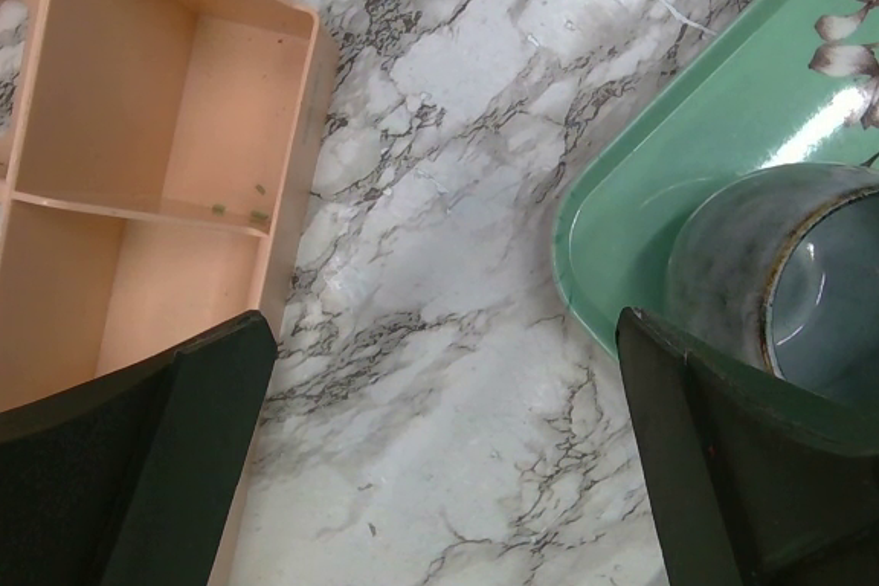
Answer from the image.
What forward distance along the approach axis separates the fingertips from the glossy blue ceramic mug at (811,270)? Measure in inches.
About 2.8 in.
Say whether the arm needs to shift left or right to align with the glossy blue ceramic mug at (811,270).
Right, I think.
